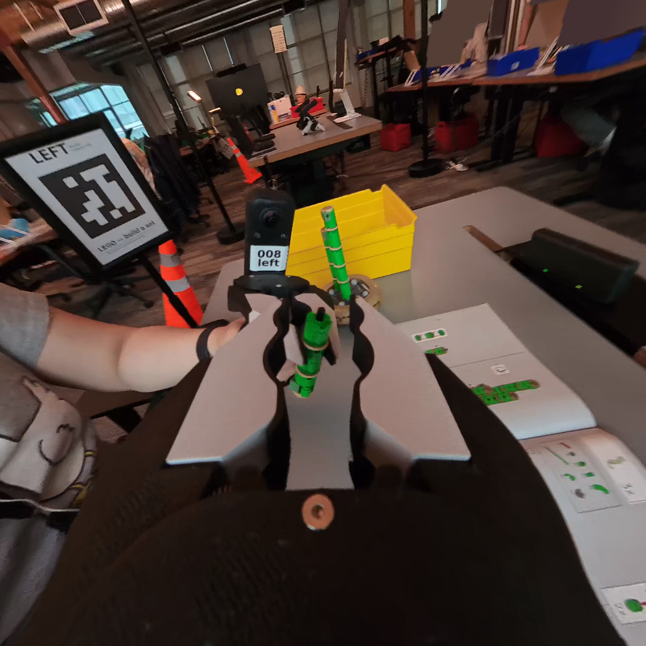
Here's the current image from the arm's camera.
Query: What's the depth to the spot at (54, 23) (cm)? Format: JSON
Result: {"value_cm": 419.6}
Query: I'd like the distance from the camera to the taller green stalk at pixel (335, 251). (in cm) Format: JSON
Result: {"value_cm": 35.6}
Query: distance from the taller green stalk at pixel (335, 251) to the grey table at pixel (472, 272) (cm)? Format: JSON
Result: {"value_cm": 26.3}
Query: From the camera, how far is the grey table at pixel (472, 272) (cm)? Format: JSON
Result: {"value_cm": 46.5}
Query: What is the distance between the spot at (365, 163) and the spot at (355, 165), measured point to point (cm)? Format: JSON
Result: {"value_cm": 14.2}
